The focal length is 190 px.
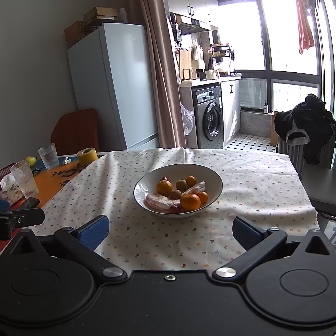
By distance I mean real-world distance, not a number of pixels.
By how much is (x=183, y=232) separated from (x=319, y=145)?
1121mm

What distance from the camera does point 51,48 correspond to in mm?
1072

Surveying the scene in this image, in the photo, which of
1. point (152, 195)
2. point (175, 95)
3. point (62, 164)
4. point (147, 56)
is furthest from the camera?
point (175, 95)

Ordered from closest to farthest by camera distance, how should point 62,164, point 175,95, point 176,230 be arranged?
point 176,230 < point 62,164 < point 175,95

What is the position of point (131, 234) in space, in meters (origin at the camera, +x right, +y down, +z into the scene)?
(-0.073, 0.133, 0.366)

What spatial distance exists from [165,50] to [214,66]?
5.568ft

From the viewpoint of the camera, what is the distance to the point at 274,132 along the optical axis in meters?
2.224

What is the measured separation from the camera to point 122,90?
1.127 metres

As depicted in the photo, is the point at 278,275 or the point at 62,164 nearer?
the point at 278,275

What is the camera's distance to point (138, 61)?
3.841 feet

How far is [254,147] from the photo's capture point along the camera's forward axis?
2.358m

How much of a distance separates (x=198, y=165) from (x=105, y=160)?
387 millimetres

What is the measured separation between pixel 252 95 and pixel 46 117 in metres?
2.725

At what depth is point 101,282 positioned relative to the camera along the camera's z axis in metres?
0.052

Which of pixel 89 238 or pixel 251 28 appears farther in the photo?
pixel 251 28

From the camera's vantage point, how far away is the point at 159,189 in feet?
1.486

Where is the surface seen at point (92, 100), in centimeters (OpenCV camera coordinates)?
(-54.4, -48.9, 124.8)

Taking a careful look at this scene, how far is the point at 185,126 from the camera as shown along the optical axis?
1.710 m

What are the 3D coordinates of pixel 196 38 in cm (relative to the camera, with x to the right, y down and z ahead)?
(43.3, -200.5, 245.7)

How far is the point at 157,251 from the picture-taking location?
32.2 centimetres

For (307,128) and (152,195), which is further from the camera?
(307,128)

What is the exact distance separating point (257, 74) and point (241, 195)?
2.660 metres

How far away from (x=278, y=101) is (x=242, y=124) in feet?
2.287
